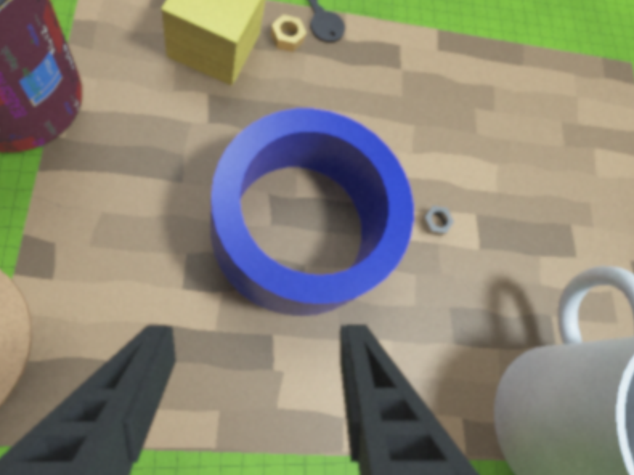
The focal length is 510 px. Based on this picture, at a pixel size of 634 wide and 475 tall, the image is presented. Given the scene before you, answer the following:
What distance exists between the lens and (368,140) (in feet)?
0.884

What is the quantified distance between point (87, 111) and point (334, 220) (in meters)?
0.158

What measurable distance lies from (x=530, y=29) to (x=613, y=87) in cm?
7.5

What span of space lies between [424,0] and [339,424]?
29.4 cm

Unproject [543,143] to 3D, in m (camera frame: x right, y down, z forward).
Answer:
(0.155, -0.065, 0.354)

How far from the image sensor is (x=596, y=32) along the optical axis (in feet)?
1.294

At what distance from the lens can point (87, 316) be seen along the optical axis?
261 mm

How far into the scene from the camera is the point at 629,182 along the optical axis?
36.0 centimetres

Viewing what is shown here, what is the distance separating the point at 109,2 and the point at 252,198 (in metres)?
0.157

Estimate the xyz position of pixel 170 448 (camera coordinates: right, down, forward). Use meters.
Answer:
(-0.072, 0.103, 0.254)

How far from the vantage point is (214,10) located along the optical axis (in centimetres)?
27.5

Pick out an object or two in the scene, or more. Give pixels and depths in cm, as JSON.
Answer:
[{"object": "nut", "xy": [442, 215], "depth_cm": 31.7}, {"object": "key", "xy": [323, 18], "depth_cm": 33.9}, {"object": "block", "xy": [212, 20], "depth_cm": 27.3}, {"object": "mug", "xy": [583, 414], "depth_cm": 22.8}]

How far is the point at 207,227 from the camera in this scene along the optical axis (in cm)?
28.7

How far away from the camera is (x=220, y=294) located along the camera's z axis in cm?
27.9

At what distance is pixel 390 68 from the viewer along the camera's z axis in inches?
13.54
